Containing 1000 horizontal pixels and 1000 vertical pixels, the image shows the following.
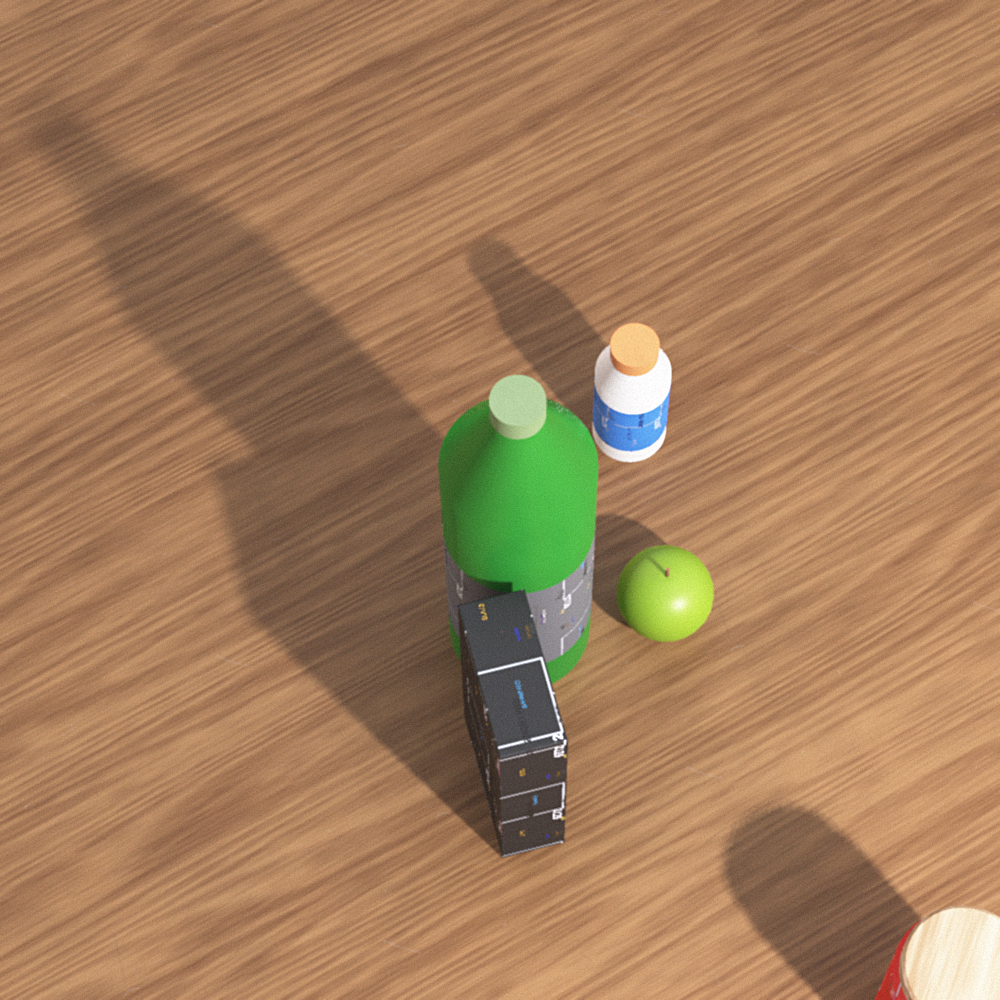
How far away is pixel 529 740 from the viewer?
1.522 m

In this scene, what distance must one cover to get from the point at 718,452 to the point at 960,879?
315mm

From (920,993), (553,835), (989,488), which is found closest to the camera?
(920,993)

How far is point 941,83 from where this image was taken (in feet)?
6.265

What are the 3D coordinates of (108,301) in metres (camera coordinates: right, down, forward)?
(-0.258, -0.131, 1.845)

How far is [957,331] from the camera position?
1829mm

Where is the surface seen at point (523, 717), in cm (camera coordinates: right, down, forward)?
(1.3, 11.9, 152.8)

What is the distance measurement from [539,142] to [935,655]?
44.6cm

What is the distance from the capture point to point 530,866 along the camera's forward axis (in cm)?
167.9

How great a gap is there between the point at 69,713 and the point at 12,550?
4.65 inches

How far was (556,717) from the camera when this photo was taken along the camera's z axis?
152.8 cm

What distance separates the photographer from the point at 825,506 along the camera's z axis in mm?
1777

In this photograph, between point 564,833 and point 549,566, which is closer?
point 549,566

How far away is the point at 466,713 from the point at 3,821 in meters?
0.288

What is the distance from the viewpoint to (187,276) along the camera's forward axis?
185.2 centimetres

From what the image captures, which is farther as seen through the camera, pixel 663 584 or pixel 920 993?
pixel 663 584

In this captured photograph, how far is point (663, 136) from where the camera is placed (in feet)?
6.214
